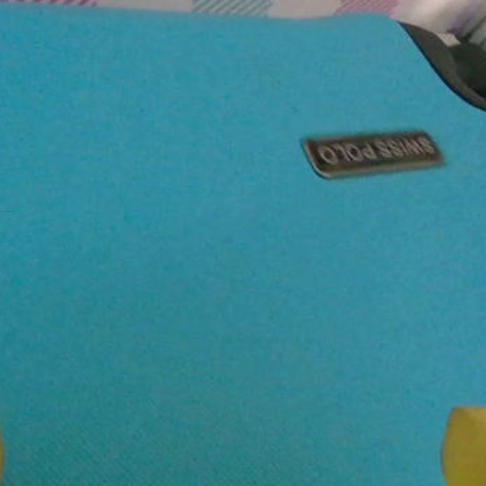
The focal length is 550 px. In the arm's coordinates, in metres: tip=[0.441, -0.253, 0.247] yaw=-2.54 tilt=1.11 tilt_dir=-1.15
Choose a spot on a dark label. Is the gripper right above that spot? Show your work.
Dark label: at (386, 152)
Going straight down, the gripper lands at: (175, 473)
Gap right in the picture ≈ 0.067 m
Gap up in the picture ≈ 0.104 m
Picture right, in the arm's axes = (cos(yaw), sin(yaw)) = (cos(-2.54), sin(-2.54)) = (-0.824, -0.566)
Picture up, in the arm's axes = (-sin(yaw), cos(yaw)) = (0.566, -0.824)
Move = gap right · picture right + gap up · picture up = 0.067 · (-0.824, -0.566) + 0.104 · (0.566, -0.824) = (0.004, -0.124) m
Goal = tip + move = (0.441, -0.253) + (0.004, -0.124) = (0.445, -0.377) m
Distance to move = √(0.004² + (-0.124)²) = 0.124 m
Lined up (within 0.02 m)? 0.124 ≥ 0.02, so no
